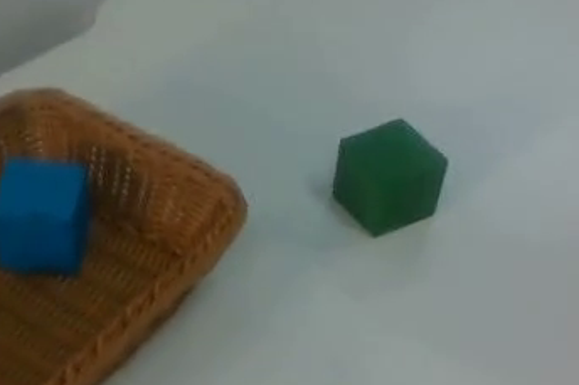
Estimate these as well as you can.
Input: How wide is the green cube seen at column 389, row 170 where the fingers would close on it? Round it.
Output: 0.07 m.
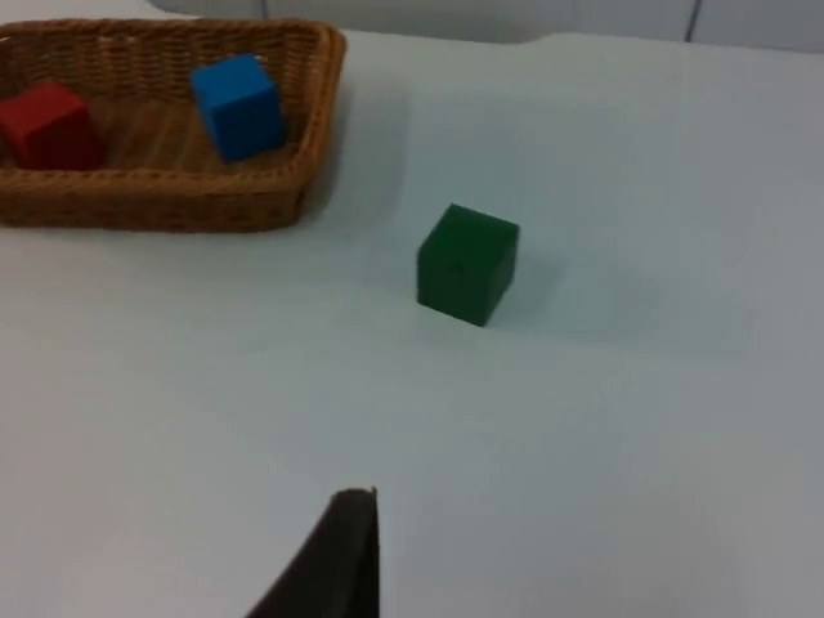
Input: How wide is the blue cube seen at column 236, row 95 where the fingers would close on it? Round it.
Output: 0.06 m.
